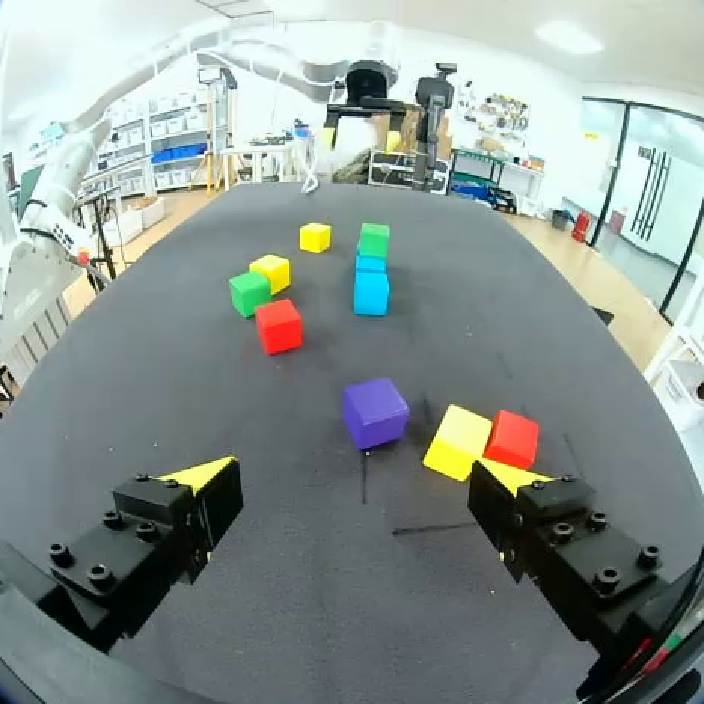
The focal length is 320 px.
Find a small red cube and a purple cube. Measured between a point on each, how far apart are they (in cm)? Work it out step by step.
Small red cube: pixel (278, 317), depth ≈ 23.8 cm
Purple cube: pixel (376, 407), depth ≈ 18.1 cm
Difference in the image plane ≈ 9.4 cm
Depth difference = 23.8 − 18.1 = 5.7 cm
Straight-line distance = √(difference in the image plane² + depth difference²) = √(9.4² + 5.7²) = 11.0 cm
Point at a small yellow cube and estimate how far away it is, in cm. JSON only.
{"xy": [463, 433], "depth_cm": 17.1}
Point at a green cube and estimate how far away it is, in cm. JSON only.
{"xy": [247, 287], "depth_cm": 26.9}
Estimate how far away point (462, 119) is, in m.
3.27
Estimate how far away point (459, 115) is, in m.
3.24
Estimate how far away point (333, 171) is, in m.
3.69
